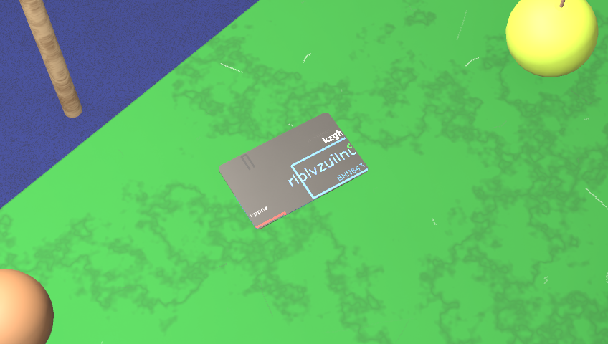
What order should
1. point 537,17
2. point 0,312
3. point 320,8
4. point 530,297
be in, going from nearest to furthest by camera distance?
point 0,312 → point 530,297 → point 537,17 → point 320,8

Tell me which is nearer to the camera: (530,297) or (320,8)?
(530,297)

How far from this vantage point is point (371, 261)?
60.4 cm

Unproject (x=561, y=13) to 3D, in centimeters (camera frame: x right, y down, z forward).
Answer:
(16.9, -10.4, 62.9)

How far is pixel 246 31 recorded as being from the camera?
69.2cm

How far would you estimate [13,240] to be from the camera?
0.611 meters

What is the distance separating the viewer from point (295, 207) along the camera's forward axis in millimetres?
621

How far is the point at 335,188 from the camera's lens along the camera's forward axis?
0.629m

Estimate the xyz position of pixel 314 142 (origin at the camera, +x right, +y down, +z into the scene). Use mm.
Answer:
(7, -20, 645)

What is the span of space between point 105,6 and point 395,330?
1.129m

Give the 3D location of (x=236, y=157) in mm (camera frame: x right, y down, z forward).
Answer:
(-45, -10, 640)

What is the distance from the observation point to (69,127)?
4.801ft

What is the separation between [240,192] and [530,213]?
189 mm

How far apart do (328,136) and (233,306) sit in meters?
0.135

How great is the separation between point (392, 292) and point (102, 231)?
18.8 centimetres

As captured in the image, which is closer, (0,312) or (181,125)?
(0,312)

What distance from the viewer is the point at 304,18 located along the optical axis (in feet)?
2.287

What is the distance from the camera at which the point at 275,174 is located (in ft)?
2.077

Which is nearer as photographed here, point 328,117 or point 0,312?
point 0,312

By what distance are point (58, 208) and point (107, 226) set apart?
0.036 m

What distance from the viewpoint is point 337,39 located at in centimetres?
68.8

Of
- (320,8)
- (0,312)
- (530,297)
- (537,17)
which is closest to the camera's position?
(0,312)

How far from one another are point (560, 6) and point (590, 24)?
0.024 metres
